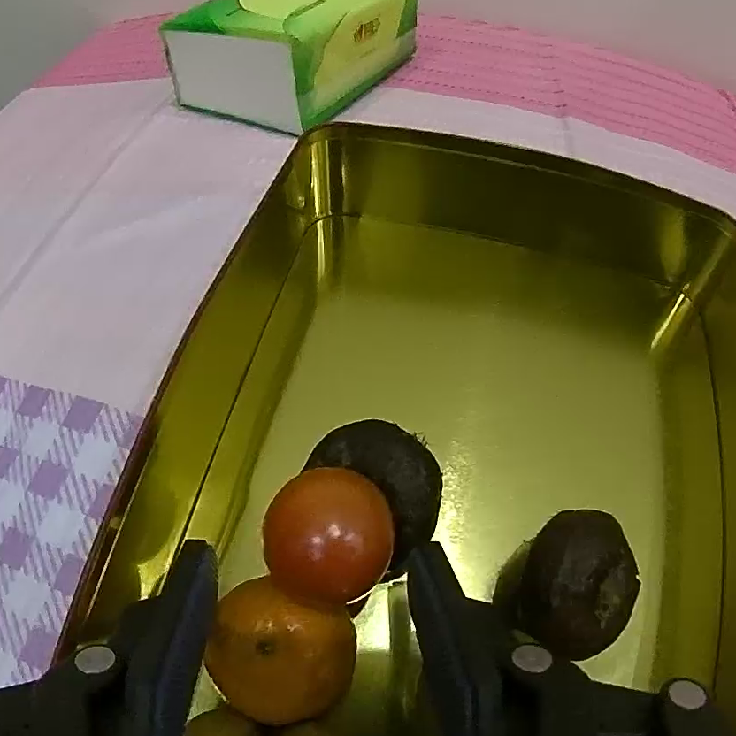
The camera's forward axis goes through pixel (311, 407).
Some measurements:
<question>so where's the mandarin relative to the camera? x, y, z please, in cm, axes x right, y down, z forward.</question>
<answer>(-0.7, 5.4, 11.7)</answer>
